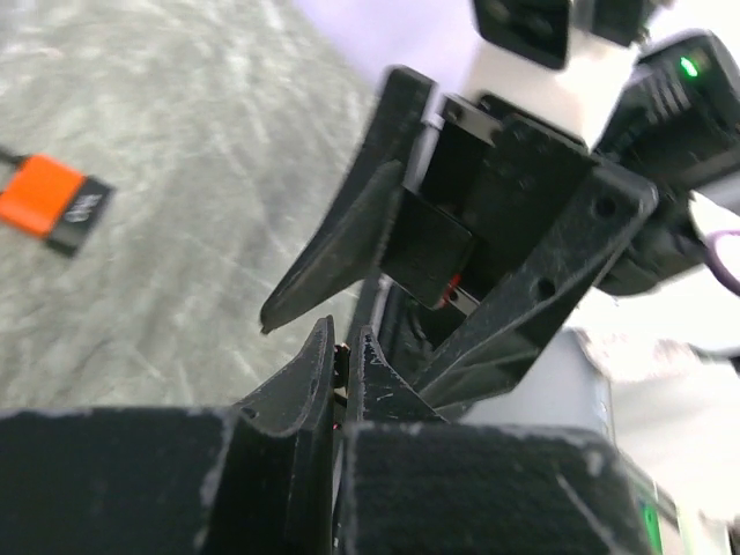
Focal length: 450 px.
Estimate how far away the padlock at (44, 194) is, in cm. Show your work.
True span: about 4.3 cm
Opposite edges: (25, 233), (60, 163)
Apparent span = sqrt((60 - 25)^2 + (233 - 163)^2) = 78 px
Depth = focal length * true span / apparent span = 450 * 4.3 / 78 = 24.8 cm
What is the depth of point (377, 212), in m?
0.197
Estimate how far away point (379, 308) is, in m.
0.435
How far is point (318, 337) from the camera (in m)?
0.127
